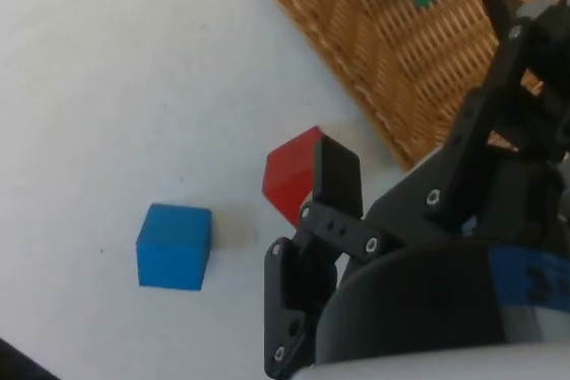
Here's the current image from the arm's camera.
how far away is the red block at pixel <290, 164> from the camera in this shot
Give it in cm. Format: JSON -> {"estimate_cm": 45}
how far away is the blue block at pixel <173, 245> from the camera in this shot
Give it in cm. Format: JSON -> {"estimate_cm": 48}
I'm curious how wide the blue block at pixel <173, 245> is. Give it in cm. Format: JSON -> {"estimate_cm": 6}
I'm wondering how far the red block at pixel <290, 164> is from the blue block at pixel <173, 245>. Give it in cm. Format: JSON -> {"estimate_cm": 12}
